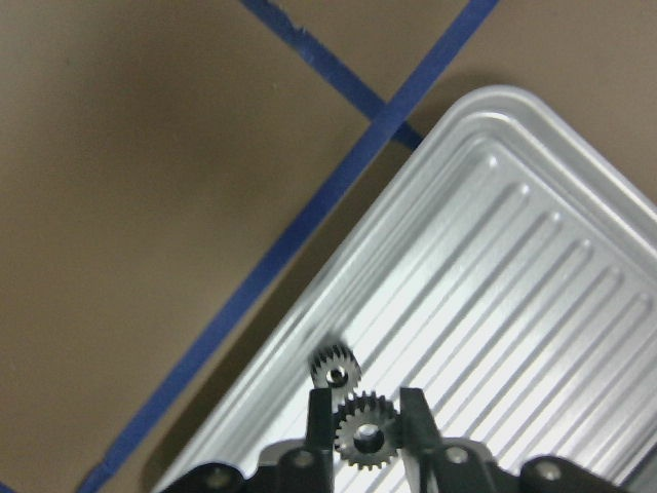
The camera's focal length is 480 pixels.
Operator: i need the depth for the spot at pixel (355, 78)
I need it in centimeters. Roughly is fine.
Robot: It's about 20 centimeters away.
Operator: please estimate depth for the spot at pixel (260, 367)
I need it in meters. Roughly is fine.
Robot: Estimated at 0.21 meters.
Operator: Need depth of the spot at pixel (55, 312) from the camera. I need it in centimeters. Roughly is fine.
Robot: 21 centimeters from the camera.
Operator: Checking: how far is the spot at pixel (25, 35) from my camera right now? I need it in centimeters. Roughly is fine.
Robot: The depth is 19 centimeters.
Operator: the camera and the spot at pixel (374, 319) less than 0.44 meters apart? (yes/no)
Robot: yes
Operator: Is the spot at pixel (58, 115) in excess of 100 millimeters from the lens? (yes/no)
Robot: yes
